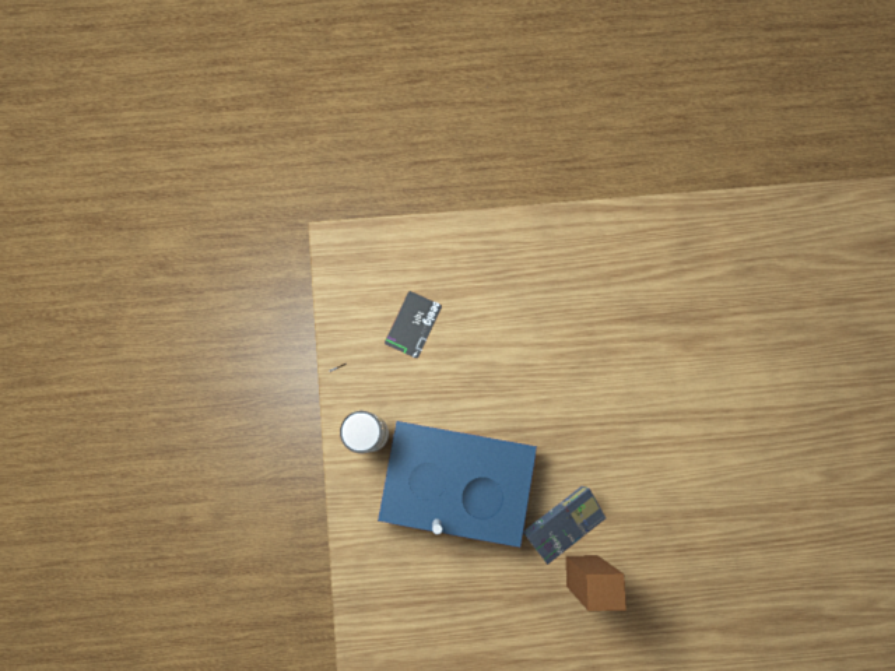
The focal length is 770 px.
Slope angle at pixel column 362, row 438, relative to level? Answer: 0°
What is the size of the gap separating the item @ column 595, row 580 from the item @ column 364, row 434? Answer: 29 centimetres
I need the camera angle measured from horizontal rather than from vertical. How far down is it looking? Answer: 82°
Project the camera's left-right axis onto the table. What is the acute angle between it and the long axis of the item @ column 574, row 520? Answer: 37°
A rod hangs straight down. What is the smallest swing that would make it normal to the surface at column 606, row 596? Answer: 0°
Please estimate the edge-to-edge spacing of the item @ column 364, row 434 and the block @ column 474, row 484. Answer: 1 centimetre
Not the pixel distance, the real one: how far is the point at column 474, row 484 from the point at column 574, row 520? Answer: 14 centimetres
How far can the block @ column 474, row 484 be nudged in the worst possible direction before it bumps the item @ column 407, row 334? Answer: 9 centimetres
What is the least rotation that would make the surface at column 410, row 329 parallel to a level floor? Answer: 0°
